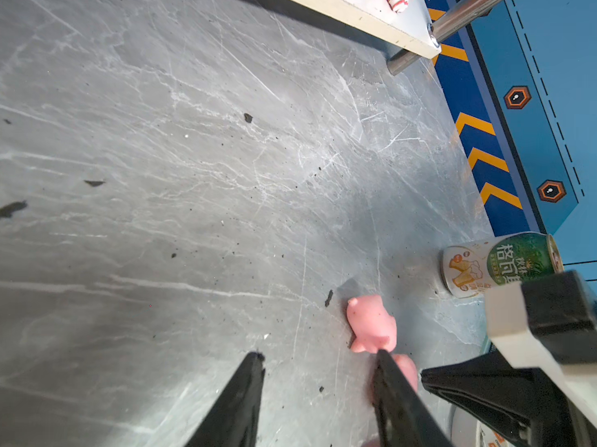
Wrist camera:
Q: Who is nearer to the camera, the can or the small toy at 373,324?
A) the small toy B) the can
A: A
